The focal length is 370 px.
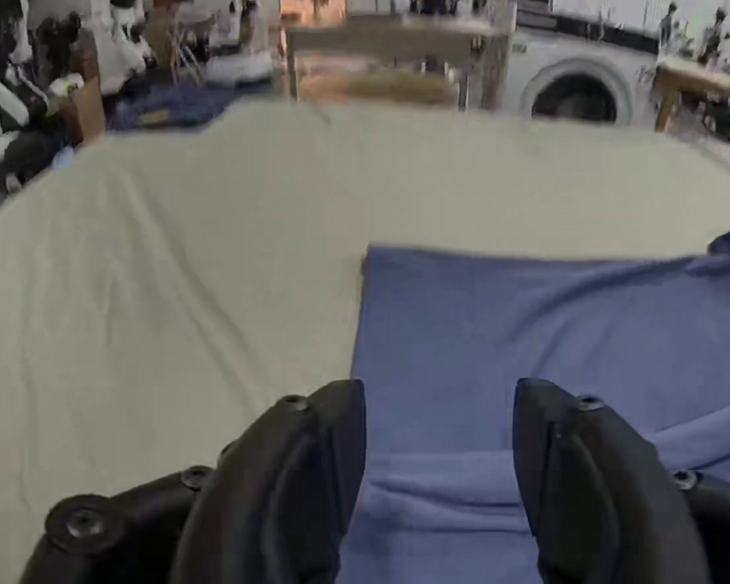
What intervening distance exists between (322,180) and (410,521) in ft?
1.466

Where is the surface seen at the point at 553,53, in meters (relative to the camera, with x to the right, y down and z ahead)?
(0.611, -0.781, 0.952)

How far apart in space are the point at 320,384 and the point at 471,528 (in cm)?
14.9

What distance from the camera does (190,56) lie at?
332.6 cm

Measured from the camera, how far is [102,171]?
565mm

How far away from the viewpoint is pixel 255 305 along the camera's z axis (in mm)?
348

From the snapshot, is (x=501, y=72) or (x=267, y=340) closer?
(x=267, y=340)

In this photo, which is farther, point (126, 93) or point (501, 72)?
point (126, 93)

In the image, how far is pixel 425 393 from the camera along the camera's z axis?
10.83 inches

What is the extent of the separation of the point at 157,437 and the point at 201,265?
195 mm

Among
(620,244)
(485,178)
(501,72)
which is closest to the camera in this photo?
(620,244)

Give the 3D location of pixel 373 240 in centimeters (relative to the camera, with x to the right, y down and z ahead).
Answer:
(0.9, -5.7, 42.0)

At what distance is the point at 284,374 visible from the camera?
0.295 m

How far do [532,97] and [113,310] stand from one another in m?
1.328

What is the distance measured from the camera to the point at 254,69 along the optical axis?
10.062ft

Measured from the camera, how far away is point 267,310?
344 mm

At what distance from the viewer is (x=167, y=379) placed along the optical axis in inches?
11.34

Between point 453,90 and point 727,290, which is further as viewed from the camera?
point 453,90

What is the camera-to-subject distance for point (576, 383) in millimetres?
263

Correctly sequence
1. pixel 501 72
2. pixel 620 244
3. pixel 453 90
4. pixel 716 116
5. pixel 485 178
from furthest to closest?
pixel 716 116
pixel 453 90
pixel 501 72
pixel 485 178
pixel 620 244

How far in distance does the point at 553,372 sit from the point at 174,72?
464.9cm

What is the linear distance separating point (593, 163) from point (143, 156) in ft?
2.785

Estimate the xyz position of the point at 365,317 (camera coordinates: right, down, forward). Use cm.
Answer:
(0.1, 2.3, 33.0)
